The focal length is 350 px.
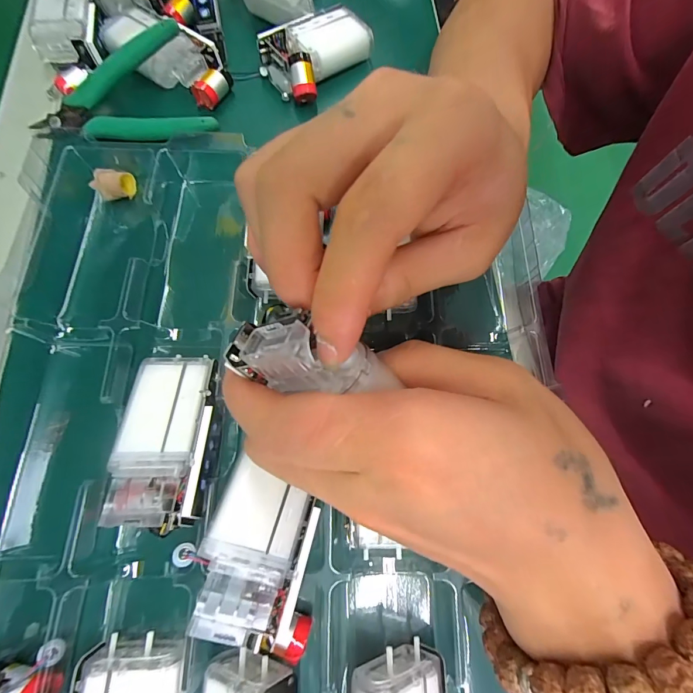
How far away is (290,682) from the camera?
14.3cm

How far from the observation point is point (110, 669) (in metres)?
0.149

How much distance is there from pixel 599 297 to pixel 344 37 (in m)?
0.274

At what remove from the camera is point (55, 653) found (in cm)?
16.0

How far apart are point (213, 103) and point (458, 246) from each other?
241 mm

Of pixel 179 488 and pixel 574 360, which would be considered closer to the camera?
pixel 179 488

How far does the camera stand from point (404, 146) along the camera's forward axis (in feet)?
0.301

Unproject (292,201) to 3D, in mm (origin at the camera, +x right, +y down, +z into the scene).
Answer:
(-15, -40, 98)

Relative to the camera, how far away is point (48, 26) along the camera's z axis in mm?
264

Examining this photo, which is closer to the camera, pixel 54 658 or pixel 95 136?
pixel 54 658

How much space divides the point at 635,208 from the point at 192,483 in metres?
0.304

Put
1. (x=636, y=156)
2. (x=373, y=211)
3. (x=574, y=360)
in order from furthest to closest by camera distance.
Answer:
(x=574, y=360), (x=636, y=156), (x=373, y=211)

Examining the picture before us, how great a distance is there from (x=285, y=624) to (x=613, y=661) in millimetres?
110

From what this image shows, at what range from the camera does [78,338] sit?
0.687 ft

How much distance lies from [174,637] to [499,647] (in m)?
0.146

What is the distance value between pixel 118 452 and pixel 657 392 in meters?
0.309

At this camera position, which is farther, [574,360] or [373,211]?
[574,360]

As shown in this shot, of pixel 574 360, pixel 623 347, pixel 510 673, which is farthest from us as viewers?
pixel 574 360

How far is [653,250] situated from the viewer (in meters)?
0.223

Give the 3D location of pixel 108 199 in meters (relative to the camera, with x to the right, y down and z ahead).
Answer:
(-0.155, -0.097, 0.239)

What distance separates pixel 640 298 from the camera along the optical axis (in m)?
0.238

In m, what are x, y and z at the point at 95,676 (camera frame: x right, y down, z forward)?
(-0.100, 0.133, 0.149)

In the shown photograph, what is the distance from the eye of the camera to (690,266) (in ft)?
0.683
